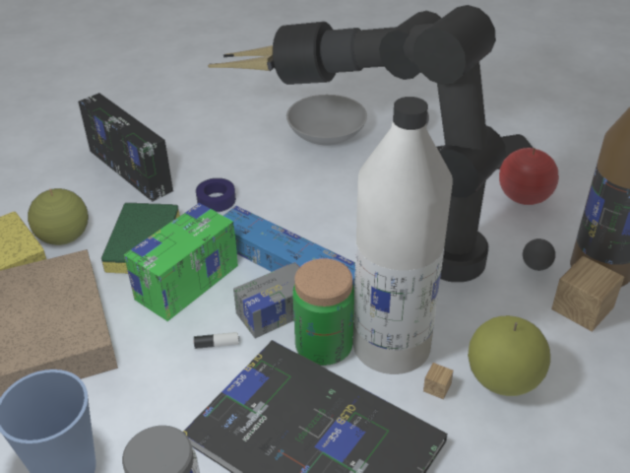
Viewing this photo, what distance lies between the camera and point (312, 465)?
0.75m

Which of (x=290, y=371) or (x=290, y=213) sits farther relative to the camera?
(x=290, y=213)

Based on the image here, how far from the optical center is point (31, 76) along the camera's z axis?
1356 millimetres

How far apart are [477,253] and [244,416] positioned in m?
0.35

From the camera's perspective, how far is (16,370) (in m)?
0.81

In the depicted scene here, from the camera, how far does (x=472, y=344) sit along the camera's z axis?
0.81m

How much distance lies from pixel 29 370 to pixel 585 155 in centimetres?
82.2

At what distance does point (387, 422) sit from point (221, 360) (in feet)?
0.66

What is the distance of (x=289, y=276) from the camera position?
0.91 m

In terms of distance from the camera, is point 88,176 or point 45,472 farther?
point 88,176

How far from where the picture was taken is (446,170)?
717 mm

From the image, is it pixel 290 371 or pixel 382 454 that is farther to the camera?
pixel 290 371

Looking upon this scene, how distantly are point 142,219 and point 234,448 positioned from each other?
373 millimetres

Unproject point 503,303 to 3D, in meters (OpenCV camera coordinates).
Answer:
(0.225, 0.079, 0.930)

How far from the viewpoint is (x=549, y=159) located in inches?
40.79

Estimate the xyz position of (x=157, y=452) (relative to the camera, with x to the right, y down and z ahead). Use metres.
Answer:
(-0.133, 0.182, 0.657)

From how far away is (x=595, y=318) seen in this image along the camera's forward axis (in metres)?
0.88
